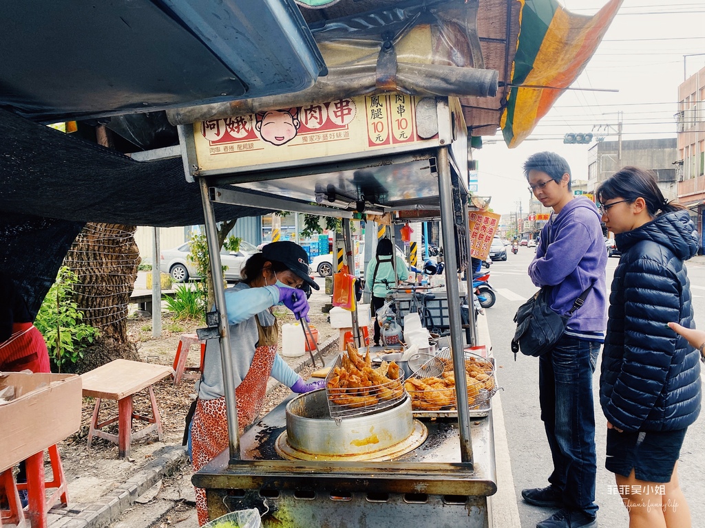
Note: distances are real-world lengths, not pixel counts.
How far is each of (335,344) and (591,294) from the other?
6332 millimetres

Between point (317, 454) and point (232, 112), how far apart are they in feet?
5.25

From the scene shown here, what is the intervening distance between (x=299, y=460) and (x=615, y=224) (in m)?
2.07

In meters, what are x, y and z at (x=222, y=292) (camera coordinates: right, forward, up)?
(-0.62, 2.18, -0.14)

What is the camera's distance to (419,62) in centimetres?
181

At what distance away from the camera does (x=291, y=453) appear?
2258 mm

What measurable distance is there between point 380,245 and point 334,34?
5.66 m

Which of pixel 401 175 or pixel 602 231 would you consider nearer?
pixel 401 175

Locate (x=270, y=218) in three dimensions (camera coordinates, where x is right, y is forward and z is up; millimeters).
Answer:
(-5415, 30266, 3013)

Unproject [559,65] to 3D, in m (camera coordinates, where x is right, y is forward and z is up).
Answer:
(1.05, 2.34, 1.01)

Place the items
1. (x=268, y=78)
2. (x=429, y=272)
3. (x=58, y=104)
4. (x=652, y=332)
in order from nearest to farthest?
(x=268, y=78), (x=58, y=104), (x=652, y=332), (x=429, y=272)

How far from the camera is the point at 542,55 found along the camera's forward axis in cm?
230

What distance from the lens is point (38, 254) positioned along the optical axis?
340cm

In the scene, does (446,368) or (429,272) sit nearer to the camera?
(446,368)

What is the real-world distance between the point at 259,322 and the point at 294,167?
124cm

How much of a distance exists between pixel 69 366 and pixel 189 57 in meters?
5.96

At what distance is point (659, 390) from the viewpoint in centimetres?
222

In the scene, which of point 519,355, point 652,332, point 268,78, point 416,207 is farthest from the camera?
point 519,355

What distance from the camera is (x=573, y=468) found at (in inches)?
118

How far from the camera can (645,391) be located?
223 centimetres

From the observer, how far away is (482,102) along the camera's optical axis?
3240 mm

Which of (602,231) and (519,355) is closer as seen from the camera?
(602,231)

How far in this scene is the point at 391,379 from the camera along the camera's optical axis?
8.98 ft
